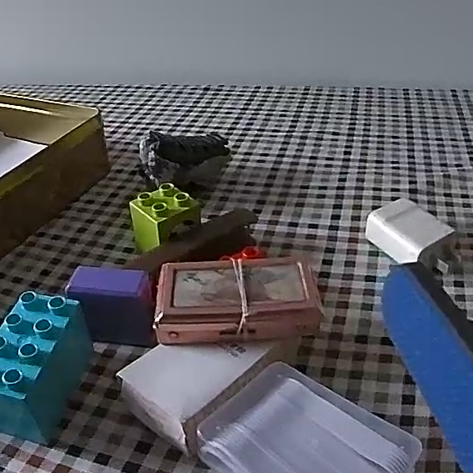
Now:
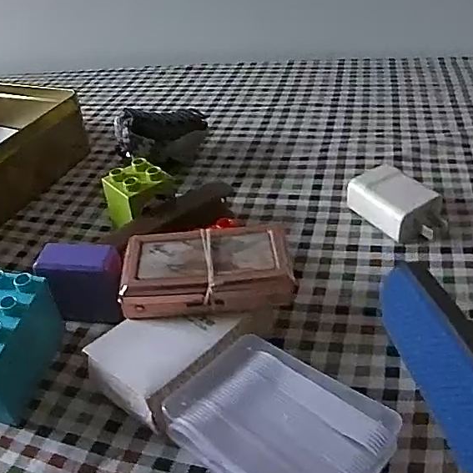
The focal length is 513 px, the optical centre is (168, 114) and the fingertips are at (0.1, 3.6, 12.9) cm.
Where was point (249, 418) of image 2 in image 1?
[278, 442]
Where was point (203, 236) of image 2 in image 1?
[235, 266]
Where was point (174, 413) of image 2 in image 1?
[208, 436]
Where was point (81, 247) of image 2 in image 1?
[111, 270]
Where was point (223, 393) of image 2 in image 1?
[254, 418]
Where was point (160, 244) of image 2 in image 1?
[193, 272]
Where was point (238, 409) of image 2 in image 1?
[267, 433]
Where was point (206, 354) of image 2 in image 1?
[238, 380]
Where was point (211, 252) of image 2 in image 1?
[243, 282]
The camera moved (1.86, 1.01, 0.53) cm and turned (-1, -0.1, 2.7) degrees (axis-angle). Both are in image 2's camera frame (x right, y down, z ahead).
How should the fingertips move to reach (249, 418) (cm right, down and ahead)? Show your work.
In image 1: (278, 442)
Lens distortion: too large to triangulate
Depth by eye ≈ 15.4 cm
Right of the camera ≈ 2.8 cm
Down from the camera ≈ 10.6 cm
From the fingertips = (right, down, depth) - fingertips = (2.8, 10.6, 15.4) - (0.1, 3.6, 12.9) = (2.7, 7.0, 2.5) cm
Between the fingers? no
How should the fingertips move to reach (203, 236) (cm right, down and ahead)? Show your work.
In image 1: (235, 266)
Lens distortion: too large to triangulate
Depth by eye ≈ 22.1 cm
Right of the camera = (x - centre x) · depth / focal length = (203 - 168) · 22.1 / 513 = 1.5 cm
Down from the camera = (y - centre y) · depth / focal length = (236 - 114) · 22.1 / 513 = 5.3 cm
From the fingertips = (right, down, depth) - fingertips = (1.5, 5.3, 22.1) - (0.1, 3.6, 12.9) = (1.4, 1.7, 9.2) cm
Between the fingers? no
